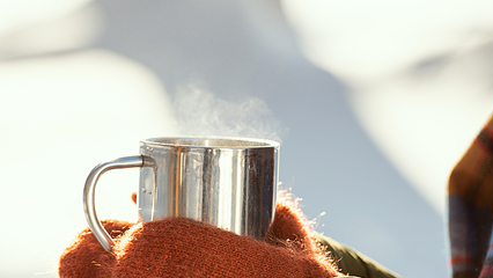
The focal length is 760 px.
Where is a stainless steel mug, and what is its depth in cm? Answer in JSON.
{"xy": [199, 182], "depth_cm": 43.4}
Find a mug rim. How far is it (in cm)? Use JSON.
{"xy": [212, 143], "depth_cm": 50.0}
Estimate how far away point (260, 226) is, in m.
0.455
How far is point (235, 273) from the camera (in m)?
0.429
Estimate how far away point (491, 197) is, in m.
0.568
